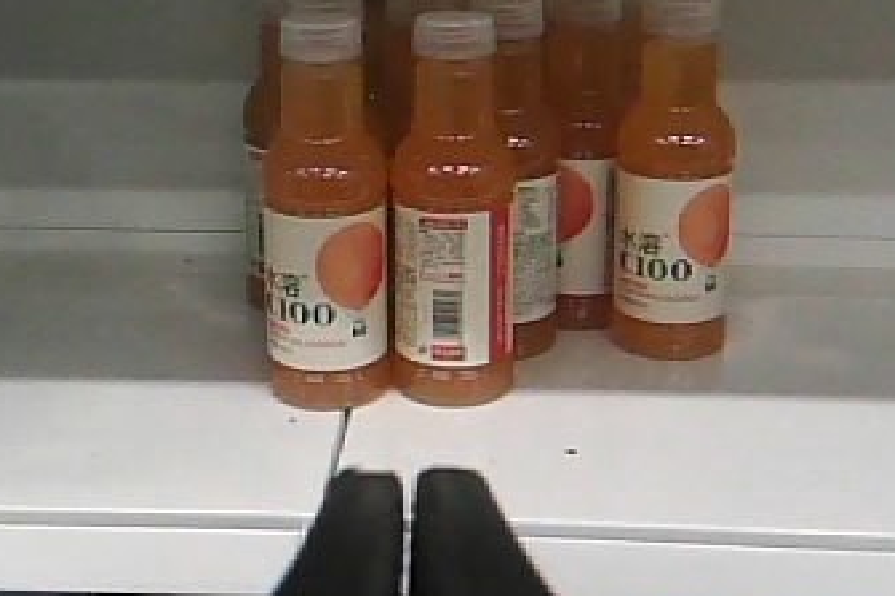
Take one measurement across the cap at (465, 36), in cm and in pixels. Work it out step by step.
True size ≈ 3.9 cm
Edge pixels: (415, 36), (495, 36)
Size in the image = 495 - 415 = 80 px
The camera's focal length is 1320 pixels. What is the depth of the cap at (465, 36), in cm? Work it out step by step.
Distance from the camera = focal length * true size / size in the image = 1320 * 3.9 / 80 = 64.3 cm
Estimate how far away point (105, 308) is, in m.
0.809
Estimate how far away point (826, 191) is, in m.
0.864
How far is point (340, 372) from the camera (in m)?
0.670
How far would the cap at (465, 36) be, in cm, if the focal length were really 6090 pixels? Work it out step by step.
Distance from the camera = focal length * true size / size in the image = 6090 * 3.9 / 80 = 296.9 cm
